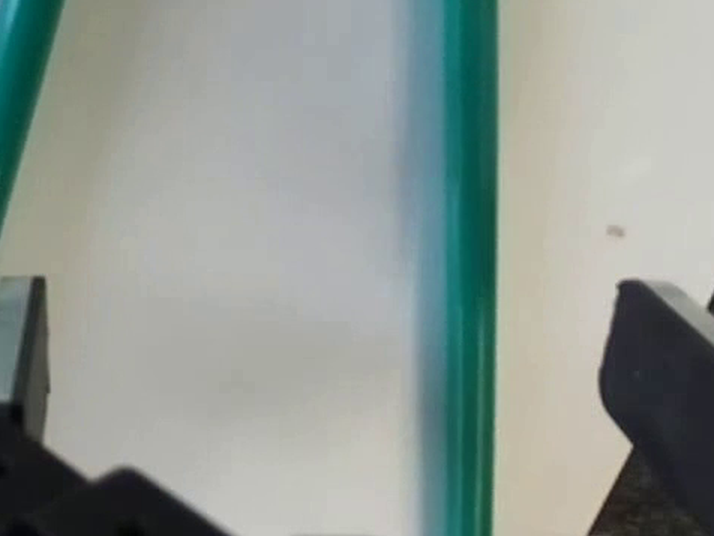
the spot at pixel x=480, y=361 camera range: 7.5 in.
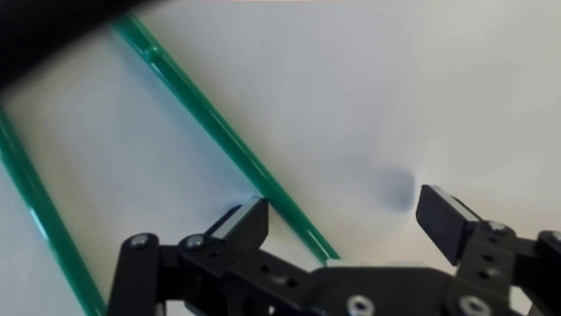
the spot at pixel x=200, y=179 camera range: 5.4 in.
